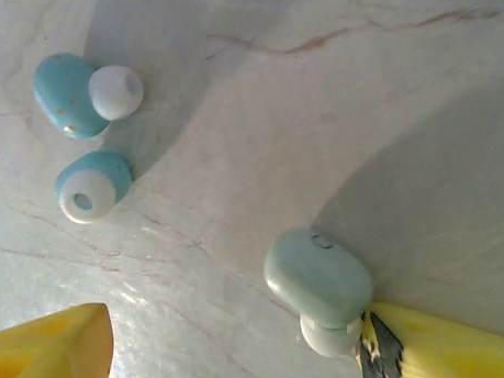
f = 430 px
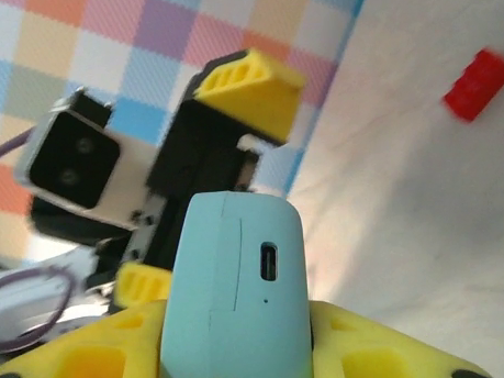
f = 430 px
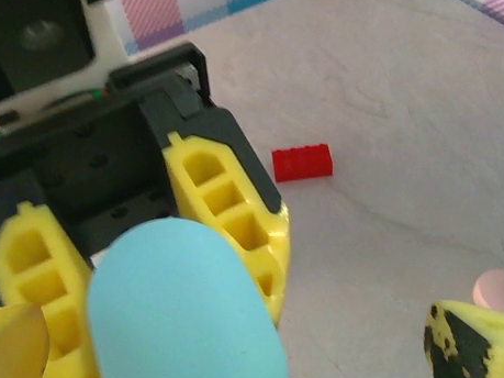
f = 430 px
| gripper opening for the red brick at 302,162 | 3.8 centimetres |
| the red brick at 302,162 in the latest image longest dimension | 6.5 centimetres |
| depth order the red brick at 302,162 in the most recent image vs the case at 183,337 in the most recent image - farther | The red brick |
